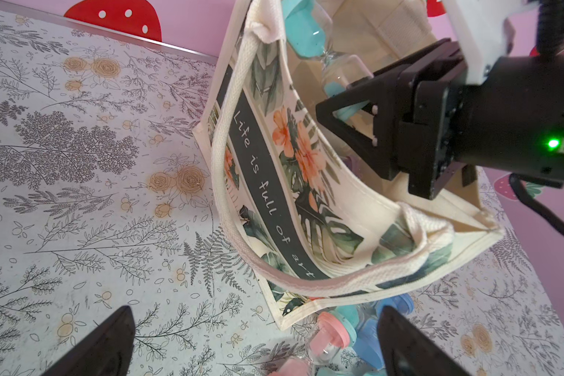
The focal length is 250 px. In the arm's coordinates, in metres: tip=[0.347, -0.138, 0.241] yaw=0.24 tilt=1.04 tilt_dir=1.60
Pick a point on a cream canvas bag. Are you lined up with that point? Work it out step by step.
Cream canvas bag: pixel (300, 175)
Spot straight below the gripper: (194, 325)
Offset right in the image ≈ 0.044 m
Offset up in the image ≈ 0.086 m
Image right, in the arm's axes = (cos(yaw), sin(yaw)) = (cos(0.24), sin(0.24)) = (0.971, 0.238)
Image up, in the arm's axes = (-sin(yaw), cos(yaw)) = (-0.238, 0.971)
Move = offset right × image right + offset up × image up = 0.044 × (0.971, 0.238) + 0.086 × (-0.238, 0.971) = (0.022, 0.094) m
New position = tip + move = (0.347, -0.138) + (0.022, 0.094) = (0.369, -0.044) m
Distance to move = √(0.022² + 0.094²) = 0.097 m
Lined up (within 0.02 m)? 0.097 ≥ 0.02, so no
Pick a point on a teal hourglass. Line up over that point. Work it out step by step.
Teal hourglass: pixel (308, 25)
Spot straight below the gripper: (194, 325)
Offset right in the image ≈ 0.046 m
Offset up in the image ≈ 0.206 m
Image right, in the arm's axes = (cos(yaw), sin(yaw)) = (cos(0.24), sin(0.24)) = (0.971, 0.238)
Image up, in the arm's axes = (-sin(yaw), cos(yaw)) = (-0.238, 0.971)
Move = offset right × image right + offset up × image up = 0.046 × (0.971, 0.238) + 0.206 × (-0.238, 0.971) = (-0.004, 0.211) m
New position = tip + move = (0.347, -0.138) + (-0.004, 0.211) = (0.343, 0.073) m
Distance to move = √((-0.004)² + 0.211²) = 0.211 m
Lined up to begin with (within 0.02 m)? 0.211 ≥ 0.02, so no
